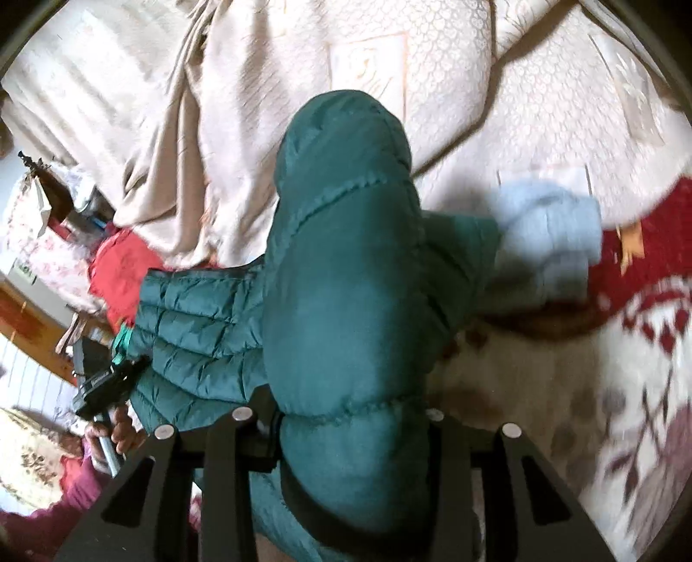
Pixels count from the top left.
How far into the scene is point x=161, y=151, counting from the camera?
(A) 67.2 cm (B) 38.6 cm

(B) 38.6 cm

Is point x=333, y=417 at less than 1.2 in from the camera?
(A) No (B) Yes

(A) No

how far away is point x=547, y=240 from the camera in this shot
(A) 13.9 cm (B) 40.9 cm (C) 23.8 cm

(A) 13.9 cm

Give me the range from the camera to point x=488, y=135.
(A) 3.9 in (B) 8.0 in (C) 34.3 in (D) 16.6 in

(B) 8.0 in

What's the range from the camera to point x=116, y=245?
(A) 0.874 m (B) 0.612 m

(B) 0.612 m

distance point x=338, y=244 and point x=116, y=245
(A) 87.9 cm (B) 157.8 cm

(A) 87.9 cm

